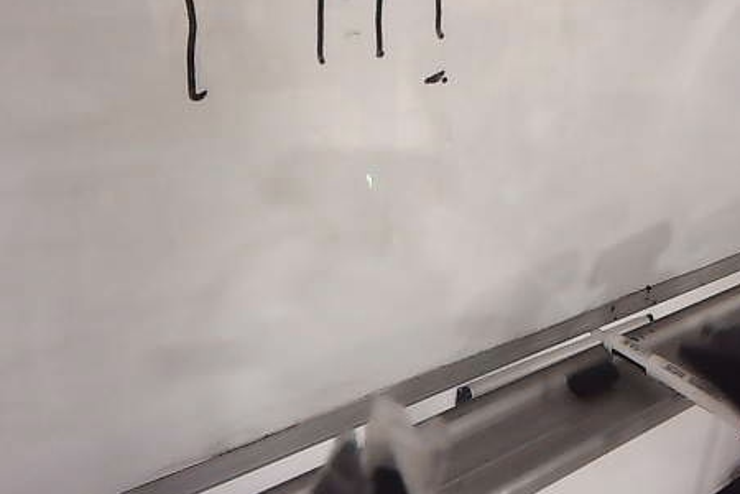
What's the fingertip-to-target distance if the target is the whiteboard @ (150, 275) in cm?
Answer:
It measures 23.9 cm.
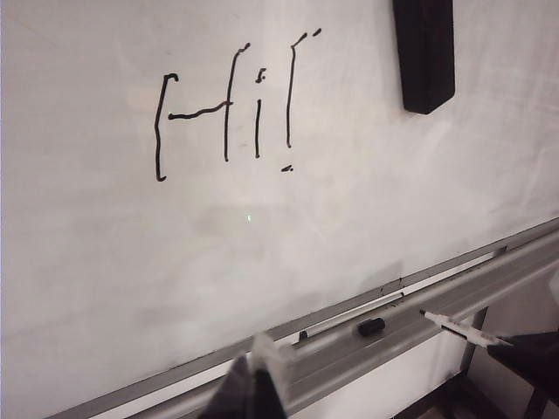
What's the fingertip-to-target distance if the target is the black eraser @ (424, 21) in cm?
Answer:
It measures 35.1 cm.
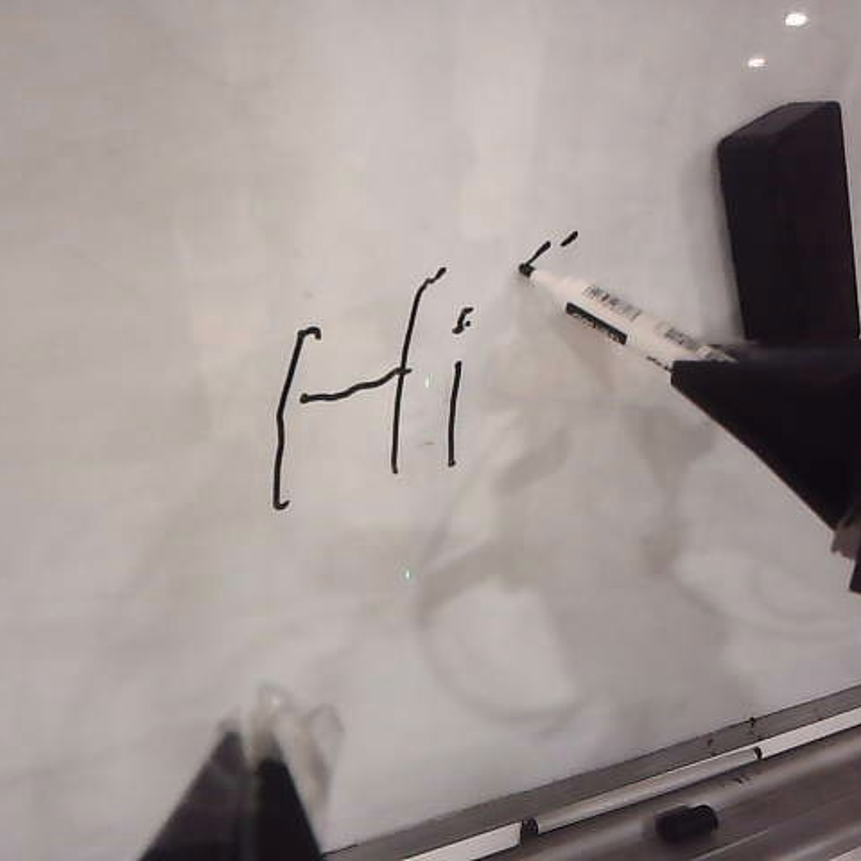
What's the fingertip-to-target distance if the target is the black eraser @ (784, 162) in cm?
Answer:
It measures 37.4 cm.
